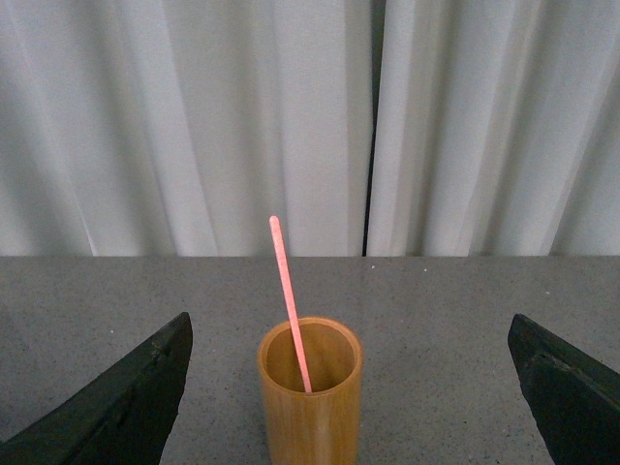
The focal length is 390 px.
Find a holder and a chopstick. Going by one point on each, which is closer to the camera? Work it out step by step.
Holder: at (310, 396), depth: about 25.7 cm
Chopstick: at (288, 301), depth: about 31.5 cm
Compare the depths: 25.7 < 31.5
Closer: holder
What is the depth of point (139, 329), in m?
0.497
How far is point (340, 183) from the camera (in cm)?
57.0
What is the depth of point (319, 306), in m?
0.534
